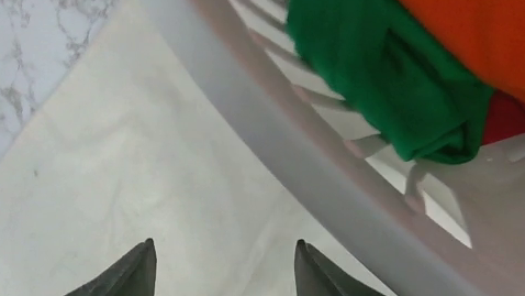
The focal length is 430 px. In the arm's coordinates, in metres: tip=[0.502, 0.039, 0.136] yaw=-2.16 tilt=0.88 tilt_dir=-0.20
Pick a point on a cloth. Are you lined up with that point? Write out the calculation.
Cloth: pixel (353, 32)
Where the gripper would land, going straight down: (309, 214)
Offset right in the image ≈ 0.038 m
Offset up in the image ≈ 0.078 m
Image right, in the arm's axes = (cos(yaw), sin(yaw)) = (cos(-2.16), sin(-2.16)) = (-0.556, -0.831)
Image up, in the arm's axes = (-sin(yaw), cos(yaw)) = (0.831, -0.556)
Move = offset right * image right + offset up * image up = 0.038 * (-0.556, -0.831) + 0.078 * (0.831, -0.556) = (0.044, -0.075) m
Goal = tip + move = (0.502, 0.039) + (0.044, -0.075) = (0.546, -0.036) m
Length of the move = sqrt(0.044^2 + (-0.075)^2) = 0.087 m
Lined up (within 0.02 m)? 0.087 >= 0.02, so no
